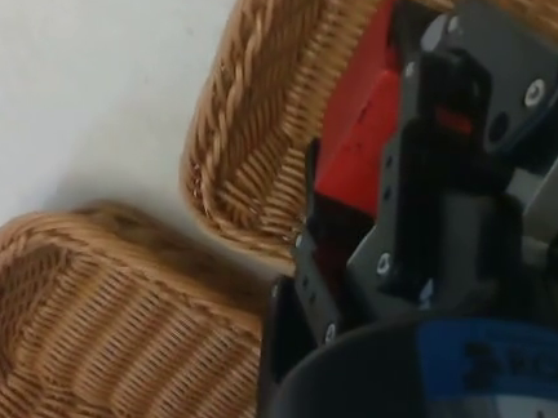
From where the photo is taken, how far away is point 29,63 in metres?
0.38

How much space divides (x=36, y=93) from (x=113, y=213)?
6.9cm

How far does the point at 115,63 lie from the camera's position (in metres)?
0.37

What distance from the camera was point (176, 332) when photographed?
44.7 cm

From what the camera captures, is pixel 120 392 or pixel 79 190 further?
pixel 120 392

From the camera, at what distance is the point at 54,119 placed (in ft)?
1.28

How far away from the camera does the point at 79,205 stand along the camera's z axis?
417mm

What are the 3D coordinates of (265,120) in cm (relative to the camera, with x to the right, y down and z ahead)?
(-0.6, -3.9, 34.4)

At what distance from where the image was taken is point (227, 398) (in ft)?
1.55

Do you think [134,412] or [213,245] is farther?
[134,412]

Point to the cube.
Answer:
(350, 150)

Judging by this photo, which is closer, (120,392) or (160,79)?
(160,79)

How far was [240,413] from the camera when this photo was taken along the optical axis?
478 millimetres

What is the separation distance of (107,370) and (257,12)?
10.68 inches

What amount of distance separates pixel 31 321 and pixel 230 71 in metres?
0.24

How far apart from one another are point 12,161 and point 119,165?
0.187 ft

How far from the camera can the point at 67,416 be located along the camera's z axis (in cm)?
48.2

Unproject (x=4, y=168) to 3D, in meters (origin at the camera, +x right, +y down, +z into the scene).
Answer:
(-0.142, -0.021, 0.411)
